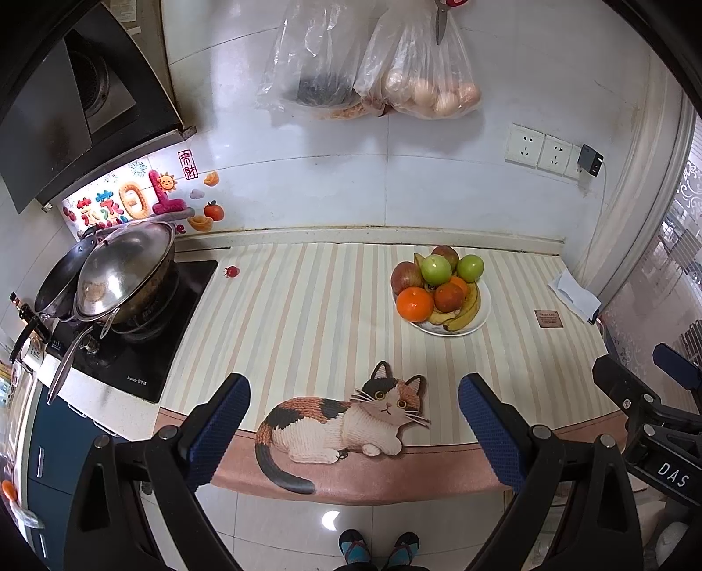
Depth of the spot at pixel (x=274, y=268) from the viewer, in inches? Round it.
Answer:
The spot at pixel (x=274, y=268) sits about 25in away.
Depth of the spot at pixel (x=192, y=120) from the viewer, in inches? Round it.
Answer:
The spot at pixel (x=192, y=120) sits about 16in away.
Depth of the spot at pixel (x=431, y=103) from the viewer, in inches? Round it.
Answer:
The spot at pixel (x=431, y=103) sits about 13in away.
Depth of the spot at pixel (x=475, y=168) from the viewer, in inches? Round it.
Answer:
The spot at pixel (x=475, y=168) sits about 20in away.
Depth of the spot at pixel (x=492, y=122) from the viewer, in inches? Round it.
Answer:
The spot at pixel (x=492, y=122) sits about 16in away.
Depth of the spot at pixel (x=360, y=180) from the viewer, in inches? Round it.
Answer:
The spot at pixel (x=360, y=180) sits about 22in away.
